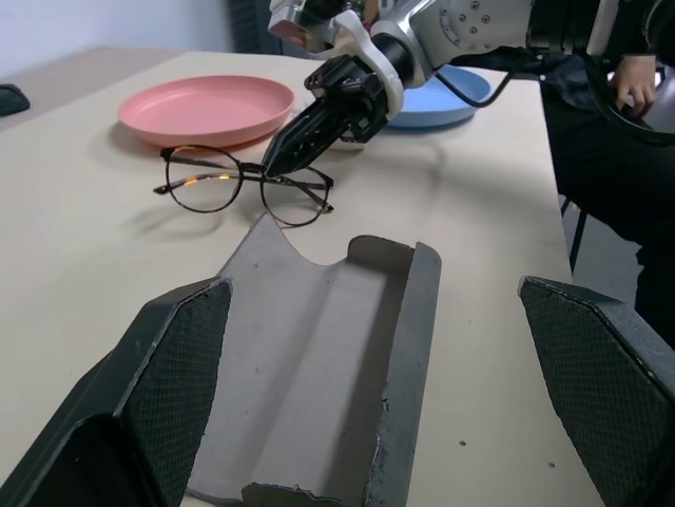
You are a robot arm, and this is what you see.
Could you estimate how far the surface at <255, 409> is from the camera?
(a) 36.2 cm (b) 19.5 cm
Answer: b
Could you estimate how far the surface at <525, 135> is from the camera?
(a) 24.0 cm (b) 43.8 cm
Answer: b
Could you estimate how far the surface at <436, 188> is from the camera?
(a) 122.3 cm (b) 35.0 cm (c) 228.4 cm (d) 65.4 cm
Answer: b
